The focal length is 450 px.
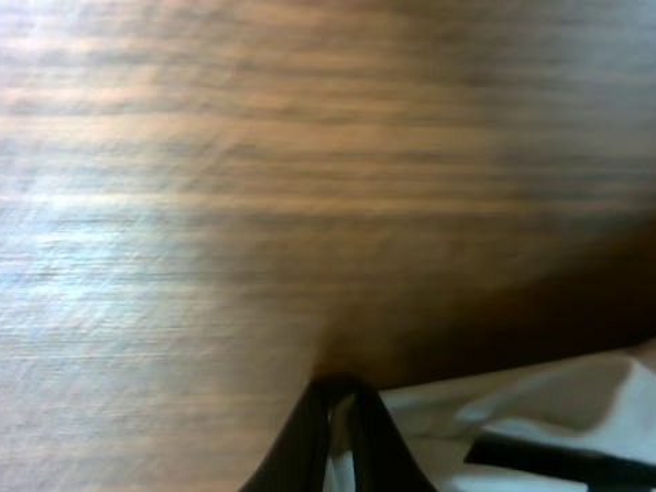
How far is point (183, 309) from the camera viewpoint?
0.262 feet

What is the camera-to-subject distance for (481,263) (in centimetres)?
7.8

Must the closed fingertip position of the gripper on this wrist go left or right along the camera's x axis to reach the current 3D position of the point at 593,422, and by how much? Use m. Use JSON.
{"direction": "right", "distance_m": 0.051}

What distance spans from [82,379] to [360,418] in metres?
0.06

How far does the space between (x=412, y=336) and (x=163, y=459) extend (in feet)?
0.22

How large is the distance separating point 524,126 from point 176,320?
6.6 centimetres

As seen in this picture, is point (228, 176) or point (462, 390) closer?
point (228, 176)

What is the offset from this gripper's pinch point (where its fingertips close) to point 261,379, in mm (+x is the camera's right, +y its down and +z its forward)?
(-16, -6, -3)

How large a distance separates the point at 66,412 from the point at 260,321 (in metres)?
0.05

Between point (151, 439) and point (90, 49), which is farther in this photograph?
point (151, 439)

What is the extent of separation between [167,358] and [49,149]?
4.4cm

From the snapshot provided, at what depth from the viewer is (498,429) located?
9.0cm

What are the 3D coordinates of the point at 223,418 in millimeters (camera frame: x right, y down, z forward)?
(-23, 38, 99)

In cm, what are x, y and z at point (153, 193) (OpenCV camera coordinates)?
(-2.6, -0.8, 6.7)

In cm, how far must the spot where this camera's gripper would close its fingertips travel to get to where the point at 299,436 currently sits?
2.7

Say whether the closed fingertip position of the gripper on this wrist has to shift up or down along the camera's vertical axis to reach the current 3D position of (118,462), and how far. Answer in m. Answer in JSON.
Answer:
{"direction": "down", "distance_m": 0.017}

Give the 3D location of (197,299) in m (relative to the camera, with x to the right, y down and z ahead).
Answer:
(-0.023, 0.010, 0.079)

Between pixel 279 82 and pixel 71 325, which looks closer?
pixel 279 82

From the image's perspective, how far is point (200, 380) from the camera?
0.09 m

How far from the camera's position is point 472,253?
77mm

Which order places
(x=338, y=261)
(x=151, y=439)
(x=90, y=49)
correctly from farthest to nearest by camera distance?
1. (x=151, y=439)
2. (x=338, y=261)
3. (x=90, y=49)

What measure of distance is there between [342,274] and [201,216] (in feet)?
0.08

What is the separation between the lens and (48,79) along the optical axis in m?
0.06

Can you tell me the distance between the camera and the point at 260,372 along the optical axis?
9.1cm

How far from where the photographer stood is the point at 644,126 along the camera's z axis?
0.213 ft

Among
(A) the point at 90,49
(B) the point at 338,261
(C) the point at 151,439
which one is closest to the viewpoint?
(A) the point at 90,49

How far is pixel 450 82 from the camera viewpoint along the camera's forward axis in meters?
0.06
